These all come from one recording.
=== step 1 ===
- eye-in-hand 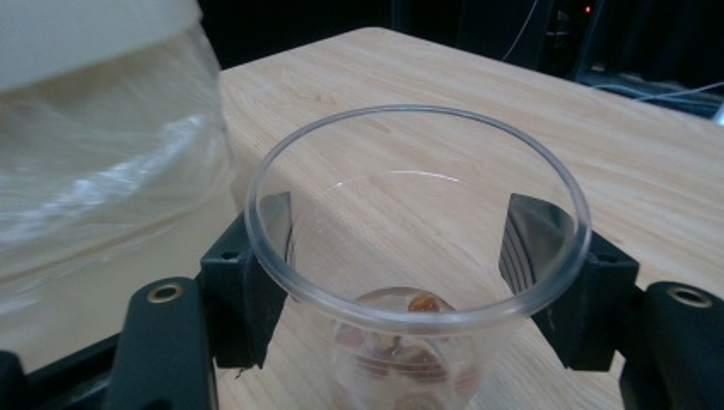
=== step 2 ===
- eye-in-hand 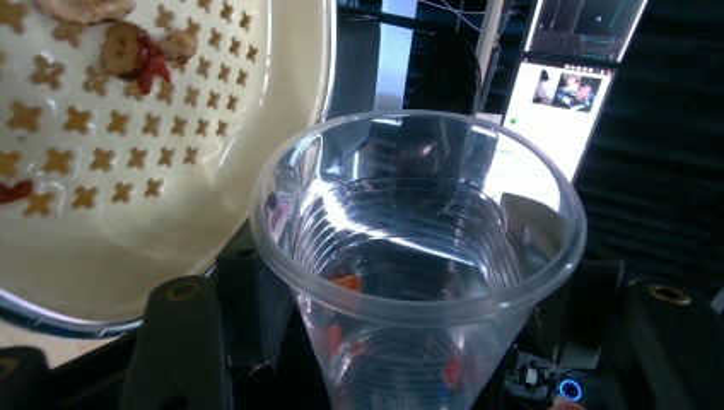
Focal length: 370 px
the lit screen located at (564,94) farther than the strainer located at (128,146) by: 147.5 cm
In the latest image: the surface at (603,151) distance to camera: 203.8 cm
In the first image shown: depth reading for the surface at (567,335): 7.5 cm
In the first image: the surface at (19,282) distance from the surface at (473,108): 32.7 cm
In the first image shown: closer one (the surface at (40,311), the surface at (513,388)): The surface at (40,311)
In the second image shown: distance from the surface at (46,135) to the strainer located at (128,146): 2.2 cm
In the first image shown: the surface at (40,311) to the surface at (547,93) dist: 39.0 cm
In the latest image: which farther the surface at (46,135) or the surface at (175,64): The surface at (175,64)
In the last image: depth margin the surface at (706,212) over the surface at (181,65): 189.5 cm
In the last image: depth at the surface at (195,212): 13.6 cm
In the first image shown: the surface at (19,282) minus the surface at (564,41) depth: -141.9 cm
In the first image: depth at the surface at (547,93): 35.3 cm
